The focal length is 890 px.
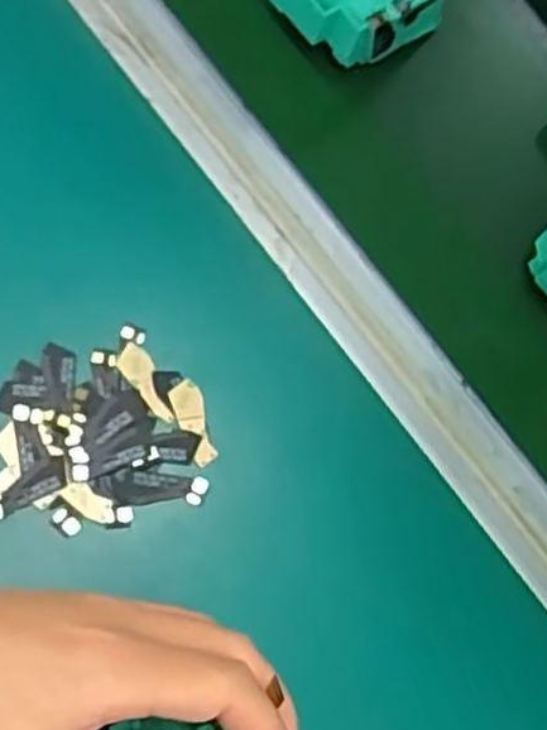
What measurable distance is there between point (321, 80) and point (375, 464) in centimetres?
20.1

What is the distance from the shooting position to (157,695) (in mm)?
247

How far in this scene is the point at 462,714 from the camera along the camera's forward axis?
14.25 inches

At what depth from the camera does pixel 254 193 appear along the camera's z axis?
1.378 feet

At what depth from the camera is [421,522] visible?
388 millimetres

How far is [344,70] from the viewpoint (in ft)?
1.515

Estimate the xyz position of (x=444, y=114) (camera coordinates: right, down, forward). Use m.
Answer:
(0.084, -0.124, 0.467)

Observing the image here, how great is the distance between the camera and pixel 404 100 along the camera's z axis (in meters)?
0.467

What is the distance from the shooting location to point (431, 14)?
0.471 metres

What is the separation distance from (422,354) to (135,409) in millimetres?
136

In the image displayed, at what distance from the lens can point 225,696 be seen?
254 millimetres

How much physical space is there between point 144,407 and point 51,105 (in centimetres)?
15.1

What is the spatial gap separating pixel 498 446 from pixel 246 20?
251 mm

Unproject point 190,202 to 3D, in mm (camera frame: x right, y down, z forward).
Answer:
(-39, -73, 411)

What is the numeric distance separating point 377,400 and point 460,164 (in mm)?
139

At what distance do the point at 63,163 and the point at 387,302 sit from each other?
0.161 meters

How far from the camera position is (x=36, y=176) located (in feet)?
1.327

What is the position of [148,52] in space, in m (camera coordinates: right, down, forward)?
(-0.060, -0.146, 0.432)
